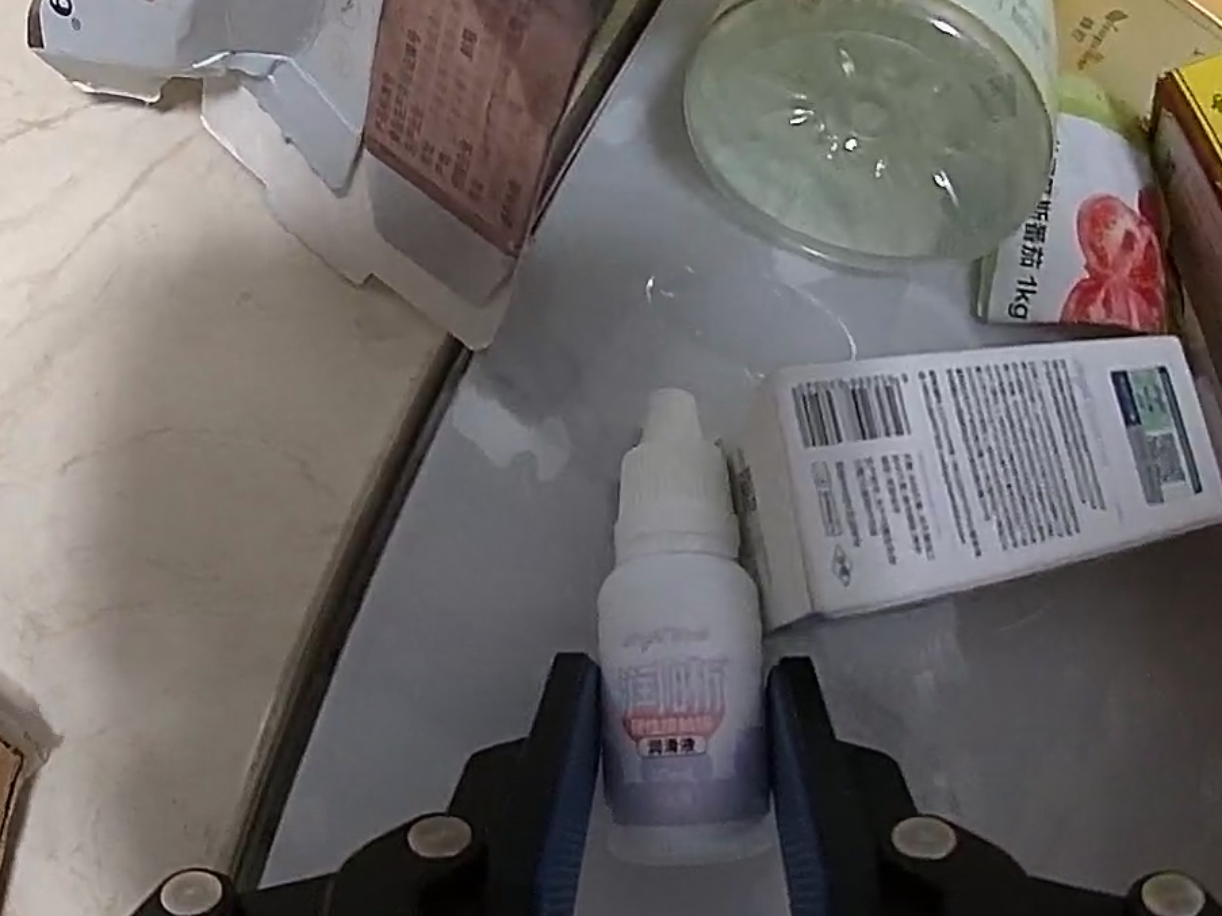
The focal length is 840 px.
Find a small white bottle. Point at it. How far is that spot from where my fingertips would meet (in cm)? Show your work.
Where the fingertips would meet: pixel (689, 687), depth ≈ 13.1 cm
Small white bottle: pixel (675, 609), depth ≈ 10.8 cm
Forward = object depth − fingertip depth = 10.8 − 13.1 = -2.3 cm
Right of the fingertips ≈ -0.2 cm
Down from the fingertips ≈ -1.7 cm
Straight-line distance = √(forward² + right² + down²) = √((-2.3)² + (-0.2)² + (-1.7)²) = 2.9 cm
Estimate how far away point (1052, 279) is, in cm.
14.7
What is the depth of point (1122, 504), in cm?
11.7
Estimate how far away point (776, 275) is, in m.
0.153
